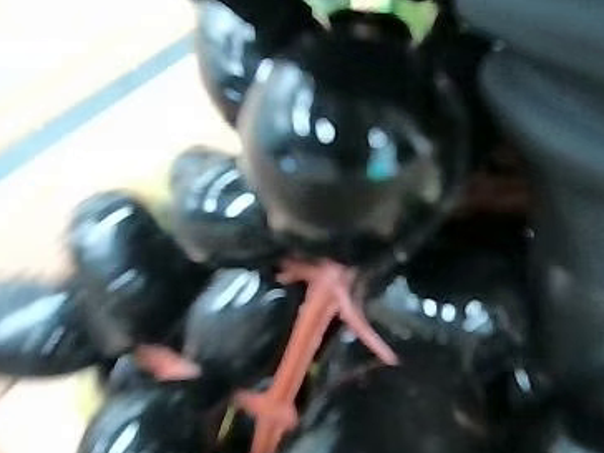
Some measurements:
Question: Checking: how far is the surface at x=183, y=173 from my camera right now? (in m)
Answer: 0.086

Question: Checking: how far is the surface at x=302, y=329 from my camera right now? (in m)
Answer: 0.077

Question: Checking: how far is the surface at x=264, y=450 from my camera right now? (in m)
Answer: 0.076

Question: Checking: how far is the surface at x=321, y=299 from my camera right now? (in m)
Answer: 0.076

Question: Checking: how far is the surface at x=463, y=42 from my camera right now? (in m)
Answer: 0.066

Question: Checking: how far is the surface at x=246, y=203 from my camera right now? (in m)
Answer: 0.076

